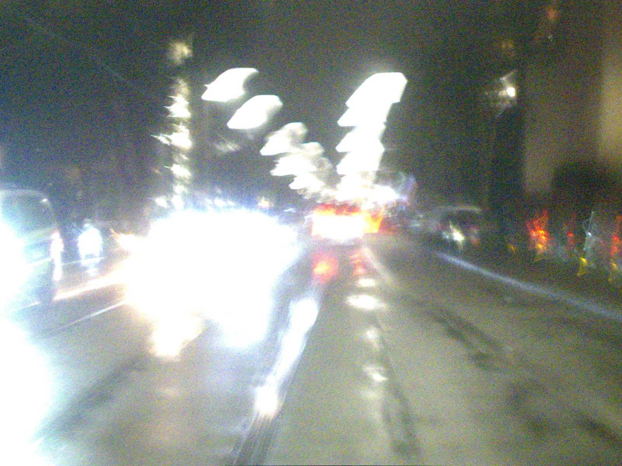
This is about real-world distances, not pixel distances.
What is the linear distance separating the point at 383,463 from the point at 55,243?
14481 millimetres

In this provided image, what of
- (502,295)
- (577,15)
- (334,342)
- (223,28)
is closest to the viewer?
(334,342)

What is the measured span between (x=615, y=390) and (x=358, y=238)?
46775 millimetres

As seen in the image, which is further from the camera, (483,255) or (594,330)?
(483,255)

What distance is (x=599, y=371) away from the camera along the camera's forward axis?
478 inches

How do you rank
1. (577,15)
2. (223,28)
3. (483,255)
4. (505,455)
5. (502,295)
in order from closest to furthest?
(505,455) < (502,295) < (483,255) < (223,28) < (577,15)

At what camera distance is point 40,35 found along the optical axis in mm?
32457

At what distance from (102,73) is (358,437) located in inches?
1761

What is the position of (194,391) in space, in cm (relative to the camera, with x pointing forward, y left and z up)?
(1064, 93, -125)

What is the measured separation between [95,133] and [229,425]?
43.2m

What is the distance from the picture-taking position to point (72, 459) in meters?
7.89

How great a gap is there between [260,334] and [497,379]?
4756 mm

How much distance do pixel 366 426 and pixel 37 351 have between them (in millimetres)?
5568

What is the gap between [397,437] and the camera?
8738mm

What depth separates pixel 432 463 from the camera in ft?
25.4

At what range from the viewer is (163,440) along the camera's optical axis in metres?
8.42

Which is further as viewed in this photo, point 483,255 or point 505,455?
point 483,255

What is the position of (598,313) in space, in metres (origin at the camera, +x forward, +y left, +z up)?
(18.73, -4.05, -1.14)

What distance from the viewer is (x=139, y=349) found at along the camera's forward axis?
14.1 meters

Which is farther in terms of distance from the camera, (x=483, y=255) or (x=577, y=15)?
(x=577, y=15)

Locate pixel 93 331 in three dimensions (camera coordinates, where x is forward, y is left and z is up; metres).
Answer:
(16.22, 2.64, -1.19)

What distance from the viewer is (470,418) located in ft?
31.1

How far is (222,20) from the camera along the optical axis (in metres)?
60.4
